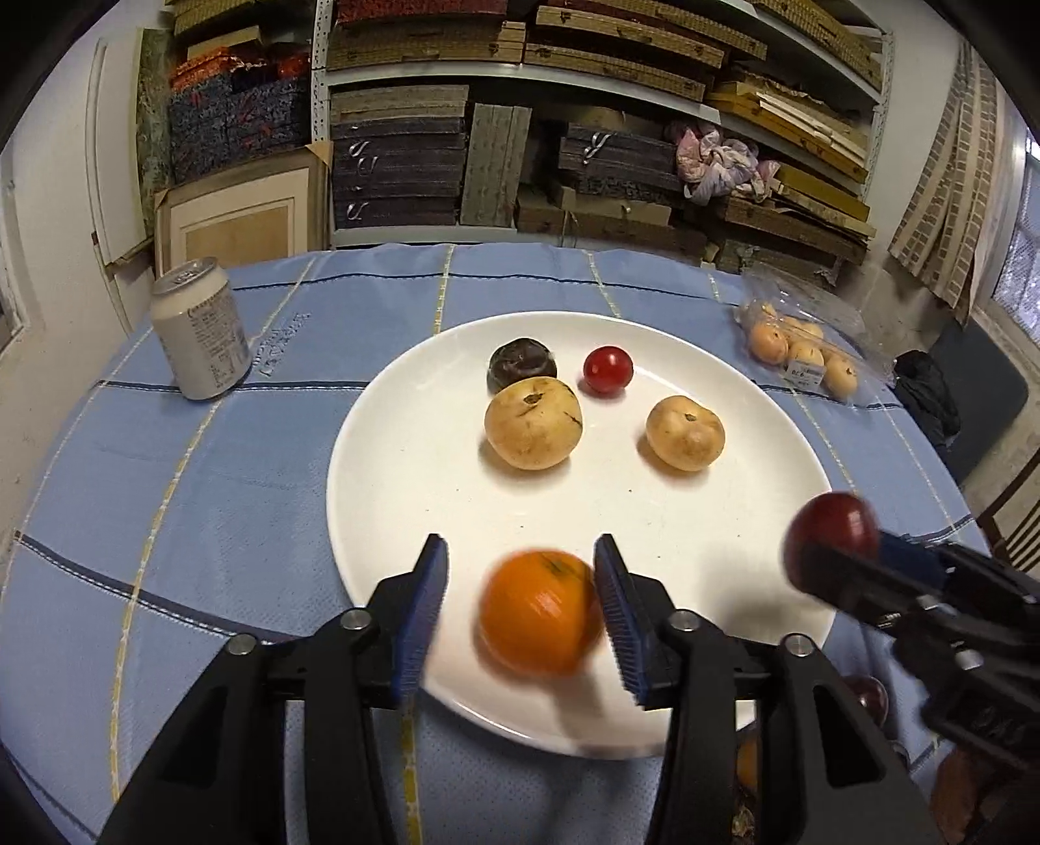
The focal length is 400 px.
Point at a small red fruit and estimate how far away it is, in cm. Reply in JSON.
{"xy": [608, 370], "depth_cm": 23.4}
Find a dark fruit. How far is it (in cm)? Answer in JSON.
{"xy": [522, 364], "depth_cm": 22.8}
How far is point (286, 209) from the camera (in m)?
0.823
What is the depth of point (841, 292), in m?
1.191
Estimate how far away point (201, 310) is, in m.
0.181
